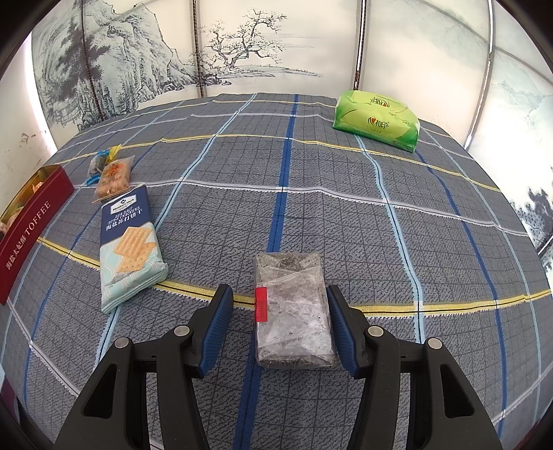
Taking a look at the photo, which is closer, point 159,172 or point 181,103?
point 159,172

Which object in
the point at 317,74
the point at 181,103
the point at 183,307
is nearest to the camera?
the point at 183,307

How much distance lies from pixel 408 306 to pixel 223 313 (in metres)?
0.118

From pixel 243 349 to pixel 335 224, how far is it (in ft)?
0.376

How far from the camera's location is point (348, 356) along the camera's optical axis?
7.0cm

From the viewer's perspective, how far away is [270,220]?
168mm

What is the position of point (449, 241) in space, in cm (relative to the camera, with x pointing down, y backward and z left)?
(0.6, -15.5, -16.5)

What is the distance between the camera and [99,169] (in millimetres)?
217

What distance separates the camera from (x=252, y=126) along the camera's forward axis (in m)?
0.297

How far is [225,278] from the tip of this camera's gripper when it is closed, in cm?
3.7

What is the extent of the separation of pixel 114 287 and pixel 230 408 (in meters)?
0.105

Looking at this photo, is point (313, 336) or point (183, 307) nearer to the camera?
point (313, 336)

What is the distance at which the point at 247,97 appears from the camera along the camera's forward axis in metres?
0.430

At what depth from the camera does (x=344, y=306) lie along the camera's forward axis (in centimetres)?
9.3

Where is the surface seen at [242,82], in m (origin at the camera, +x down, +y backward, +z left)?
(-0.475, -0.538, 0.108)

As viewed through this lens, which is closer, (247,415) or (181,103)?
(247,415)

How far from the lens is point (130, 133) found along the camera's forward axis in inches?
13.21

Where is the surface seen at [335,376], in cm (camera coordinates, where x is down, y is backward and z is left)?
(7.8, -9.5, -3.2)

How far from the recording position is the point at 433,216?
0.579 ft

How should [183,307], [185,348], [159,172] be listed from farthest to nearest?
[159,172] → [183,307] → [185,348]

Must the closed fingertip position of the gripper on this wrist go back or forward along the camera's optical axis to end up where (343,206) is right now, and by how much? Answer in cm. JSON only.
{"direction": "forward", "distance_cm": 5.1}

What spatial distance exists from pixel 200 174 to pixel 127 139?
271 millimetres

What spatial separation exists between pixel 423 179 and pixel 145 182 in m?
0.343

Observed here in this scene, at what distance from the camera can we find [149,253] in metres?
0.128

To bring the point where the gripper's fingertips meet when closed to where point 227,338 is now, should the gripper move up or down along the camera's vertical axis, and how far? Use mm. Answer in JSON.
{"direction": "down", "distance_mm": 23}

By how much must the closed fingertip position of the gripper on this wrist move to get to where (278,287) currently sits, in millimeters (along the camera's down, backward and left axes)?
(-10, 25, 0)

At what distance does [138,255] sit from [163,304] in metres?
0.039
